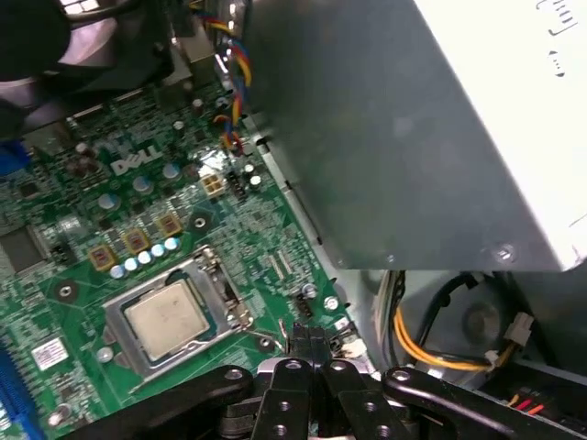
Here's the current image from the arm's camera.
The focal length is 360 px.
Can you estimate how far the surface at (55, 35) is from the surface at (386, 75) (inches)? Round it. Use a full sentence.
The surface at (55, 35) lies at a distance from the surface at (386, 75) of about 4 in.
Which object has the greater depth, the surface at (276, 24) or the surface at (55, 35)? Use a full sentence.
Of the surface at (276, 24) and the surface at (55, 35), the one sitting further away is the surface at (276, 24).
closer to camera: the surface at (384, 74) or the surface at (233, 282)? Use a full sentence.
Looking at the surface at (384, 74) and the surface at (233, 282), the camera sits closer to the surface at (384, 74).
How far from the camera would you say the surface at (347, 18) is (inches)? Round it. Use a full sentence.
The surface at (347, 18) has a depth from the camera of 4 in.
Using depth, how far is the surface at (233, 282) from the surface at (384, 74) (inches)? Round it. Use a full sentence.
The straight-line distance between the surface at (233, 282) and the surface at (384, 74) is 5 in.
